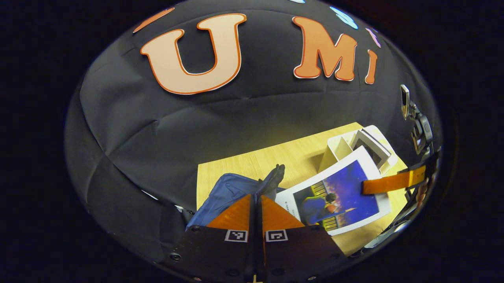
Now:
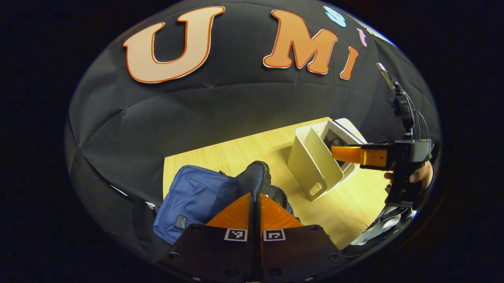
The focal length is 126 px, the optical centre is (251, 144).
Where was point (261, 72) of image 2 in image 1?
[292, 82]
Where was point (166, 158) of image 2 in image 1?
[199, 165]
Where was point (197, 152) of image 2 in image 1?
[230, 160]
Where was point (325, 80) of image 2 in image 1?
[352, 86]
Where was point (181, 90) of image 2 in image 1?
[215, 102]
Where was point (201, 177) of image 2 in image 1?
[241, 184]
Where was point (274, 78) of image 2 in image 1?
[305, 88]
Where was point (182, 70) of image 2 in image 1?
[215, 82]
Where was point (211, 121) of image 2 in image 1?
[245, 131]
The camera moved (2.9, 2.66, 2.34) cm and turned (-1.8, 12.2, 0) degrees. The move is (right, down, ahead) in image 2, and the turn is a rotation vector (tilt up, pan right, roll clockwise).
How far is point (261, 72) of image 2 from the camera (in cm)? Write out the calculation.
Match in image 1: (292, 82)
Lens distortion: too large to triangulate
Depth by eye ≈ 37.1 cm
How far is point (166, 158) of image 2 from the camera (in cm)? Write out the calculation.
Match in image 1: (199, 165)
Lens distortion: too large to triangulate
Depth by eye ≈ 53.8 cm
